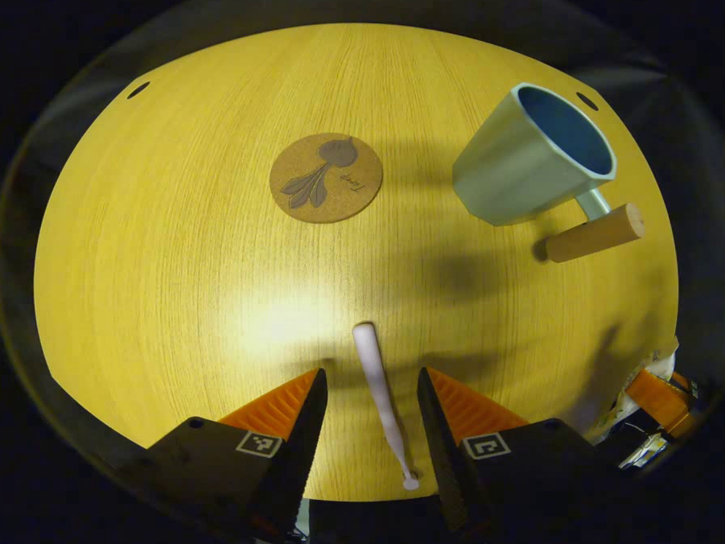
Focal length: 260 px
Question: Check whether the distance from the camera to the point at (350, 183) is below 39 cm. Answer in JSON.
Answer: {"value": true}

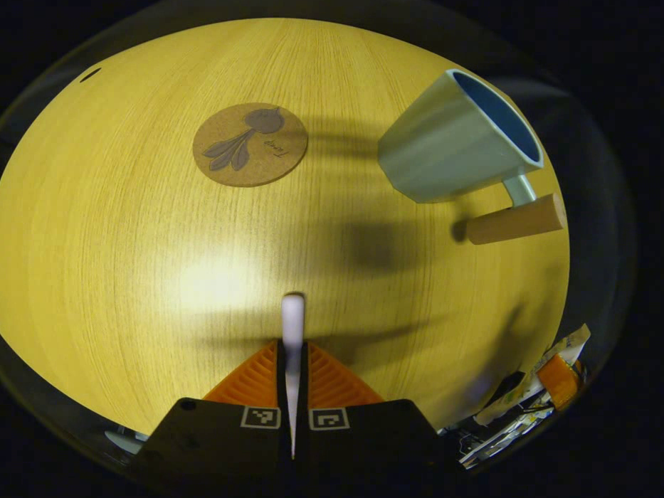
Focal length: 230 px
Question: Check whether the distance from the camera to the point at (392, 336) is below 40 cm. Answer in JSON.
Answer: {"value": true}

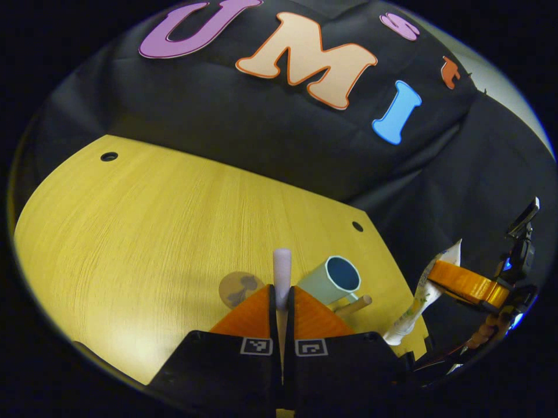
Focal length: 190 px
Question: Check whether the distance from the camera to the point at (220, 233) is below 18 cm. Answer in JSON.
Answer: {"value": false}

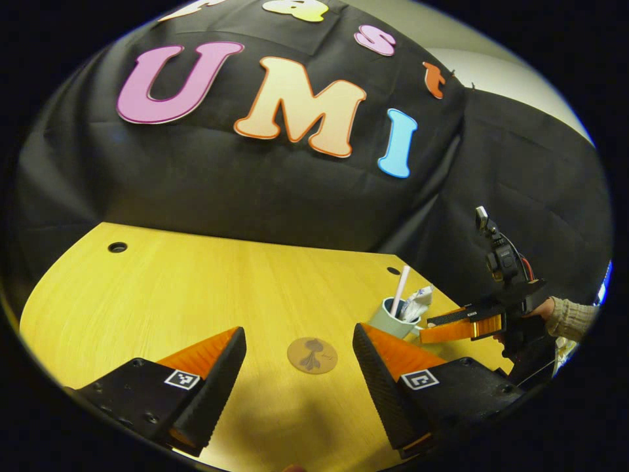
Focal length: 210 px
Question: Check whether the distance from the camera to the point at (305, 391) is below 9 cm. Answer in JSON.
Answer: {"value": false}

